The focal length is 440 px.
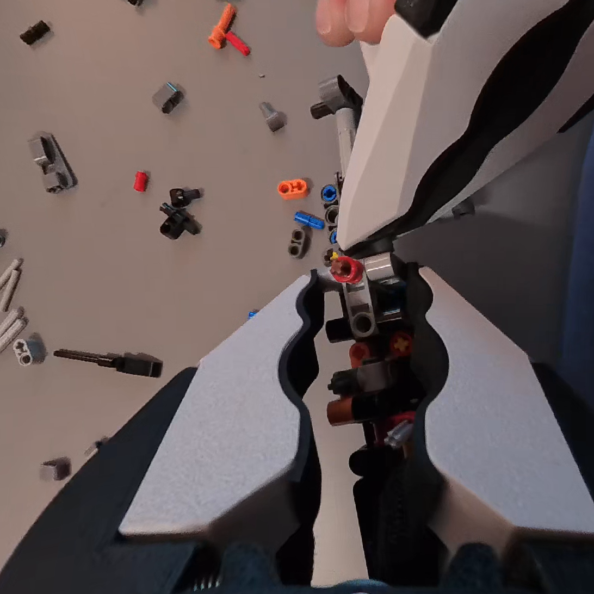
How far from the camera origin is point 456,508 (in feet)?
0.204

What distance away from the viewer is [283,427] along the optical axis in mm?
79

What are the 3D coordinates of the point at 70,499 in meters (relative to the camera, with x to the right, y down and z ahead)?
(-0.033, 0.031, 0.071)

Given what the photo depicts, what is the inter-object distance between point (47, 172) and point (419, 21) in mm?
248

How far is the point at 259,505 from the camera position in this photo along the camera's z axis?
0.066 meters

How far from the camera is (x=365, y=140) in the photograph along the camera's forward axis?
0.110 meters

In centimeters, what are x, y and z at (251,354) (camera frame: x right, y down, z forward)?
(-0.9, 1.3, 9.8)

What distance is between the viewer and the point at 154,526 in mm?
65

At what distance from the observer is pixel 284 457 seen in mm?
73

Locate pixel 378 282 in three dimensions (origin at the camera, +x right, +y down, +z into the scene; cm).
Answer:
(2.6, -0.4, 13.1)

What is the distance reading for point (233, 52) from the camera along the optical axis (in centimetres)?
26.2

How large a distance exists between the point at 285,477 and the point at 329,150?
20.5 centimetres

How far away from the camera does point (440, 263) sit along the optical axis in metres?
0.221

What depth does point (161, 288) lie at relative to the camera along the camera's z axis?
9.96 inches
